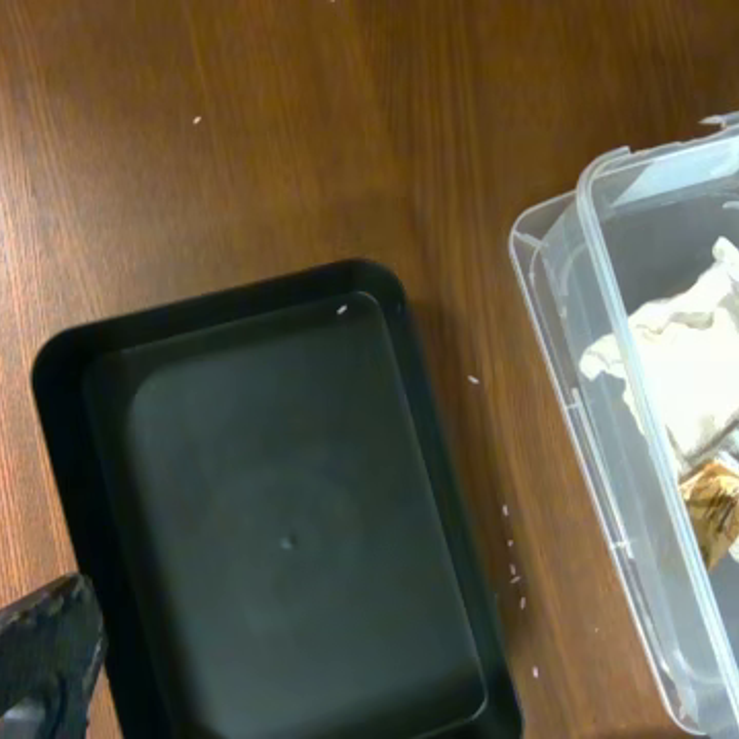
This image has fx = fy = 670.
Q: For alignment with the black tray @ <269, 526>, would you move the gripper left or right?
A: Easy: left.
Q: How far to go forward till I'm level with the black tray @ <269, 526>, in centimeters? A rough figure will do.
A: It's 22 centimeters.
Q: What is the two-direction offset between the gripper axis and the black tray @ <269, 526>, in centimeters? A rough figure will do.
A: The gripper should go 9 centimeters to the left and 16 centimeters down.
